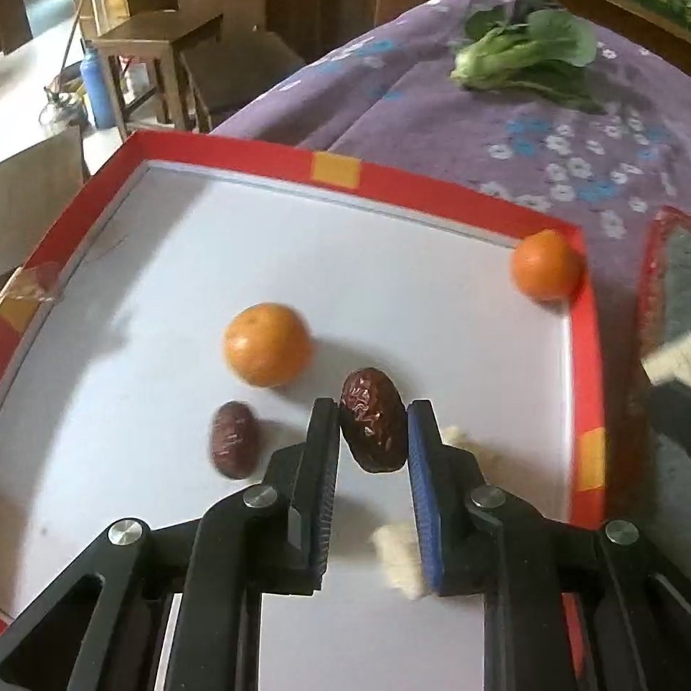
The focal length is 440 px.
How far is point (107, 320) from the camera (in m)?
0.18
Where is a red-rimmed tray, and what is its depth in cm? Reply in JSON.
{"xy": [448, 193], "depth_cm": 22.1}
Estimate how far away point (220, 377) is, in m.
0.17
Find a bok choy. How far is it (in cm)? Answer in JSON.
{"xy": [527, 49], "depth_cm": 34.8}
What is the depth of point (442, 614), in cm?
13.1
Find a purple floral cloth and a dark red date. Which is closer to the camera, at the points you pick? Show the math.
Purple floral cloth: at (591, 157), depth ~ 32.1 cm
Dark red date: at (374, 428), depth ~ 11.8 cm
Comparison: 11.8 < 32.1
Closer: dark red date
